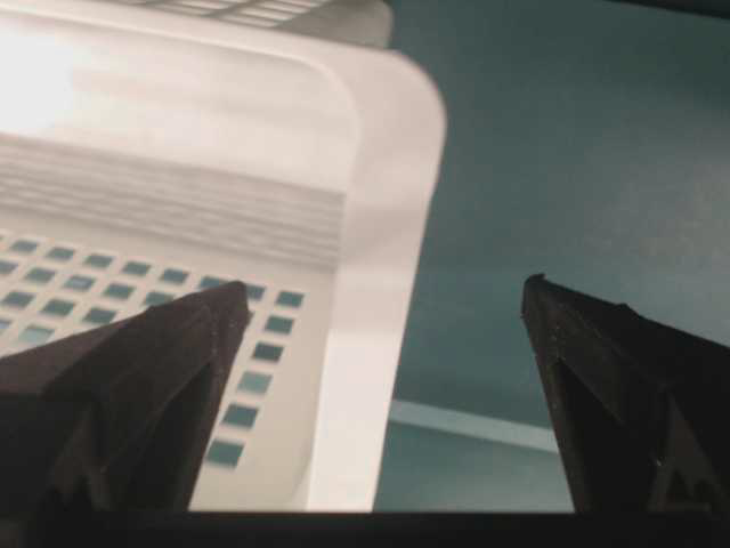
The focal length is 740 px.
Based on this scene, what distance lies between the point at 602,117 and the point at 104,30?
17.3 cm

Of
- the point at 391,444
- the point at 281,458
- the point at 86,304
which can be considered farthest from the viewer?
the point at 391,444

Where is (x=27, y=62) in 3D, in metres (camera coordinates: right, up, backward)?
(-0.120, 0.080, -0.267)

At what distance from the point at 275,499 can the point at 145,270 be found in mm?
115

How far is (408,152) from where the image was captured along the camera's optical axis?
0.139 m

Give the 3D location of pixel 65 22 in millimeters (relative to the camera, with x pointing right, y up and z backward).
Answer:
(-102, 91, -257)

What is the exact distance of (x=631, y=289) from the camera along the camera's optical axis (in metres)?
0.280

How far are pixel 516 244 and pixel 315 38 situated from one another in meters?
0.163

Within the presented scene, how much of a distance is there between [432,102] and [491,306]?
0.169 m

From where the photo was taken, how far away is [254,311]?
275 millimetres

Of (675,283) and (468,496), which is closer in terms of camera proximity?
(675,283)

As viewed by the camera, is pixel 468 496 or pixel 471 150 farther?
pixel 468 496

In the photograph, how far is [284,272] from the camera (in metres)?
0.292

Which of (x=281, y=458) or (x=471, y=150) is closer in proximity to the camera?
(x=281, y=458)

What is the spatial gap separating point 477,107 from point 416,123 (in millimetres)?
126

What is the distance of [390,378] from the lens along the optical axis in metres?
0.166

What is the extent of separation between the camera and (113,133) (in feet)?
0.911

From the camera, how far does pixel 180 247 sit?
11.55 inches

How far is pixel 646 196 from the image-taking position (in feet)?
0.858

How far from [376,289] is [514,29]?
129mm

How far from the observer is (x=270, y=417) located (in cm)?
23.2

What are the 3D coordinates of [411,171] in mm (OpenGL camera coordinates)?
(10, 21, -140)

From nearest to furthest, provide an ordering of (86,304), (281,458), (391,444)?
(281,458), (86,304), (391,444)
